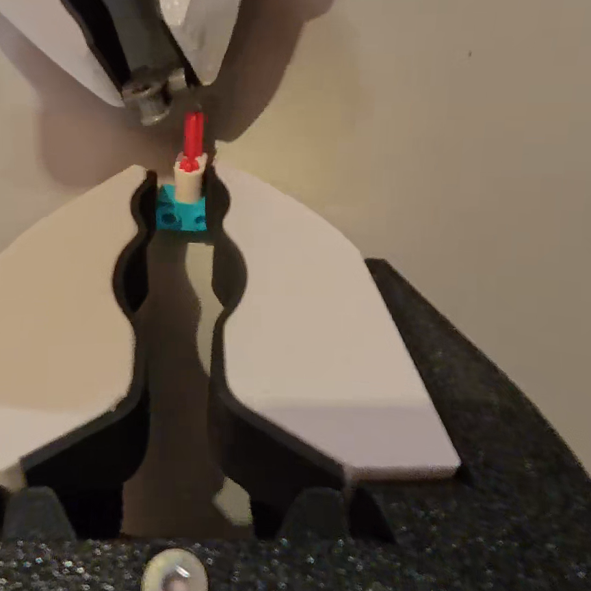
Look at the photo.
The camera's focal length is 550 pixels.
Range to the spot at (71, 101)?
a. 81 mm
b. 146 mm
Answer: b
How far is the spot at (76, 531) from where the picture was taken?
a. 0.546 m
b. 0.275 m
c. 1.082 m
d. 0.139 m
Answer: d
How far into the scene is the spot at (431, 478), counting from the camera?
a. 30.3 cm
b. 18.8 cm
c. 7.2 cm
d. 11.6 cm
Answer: c
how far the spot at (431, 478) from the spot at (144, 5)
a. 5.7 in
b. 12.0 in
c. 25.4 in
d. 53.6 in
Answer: a
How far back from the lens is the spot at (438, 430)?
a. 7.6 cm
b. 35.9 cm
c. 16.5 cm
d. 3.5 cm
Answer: a
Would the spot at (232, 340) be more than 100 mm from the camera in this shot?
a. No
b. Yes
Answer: a
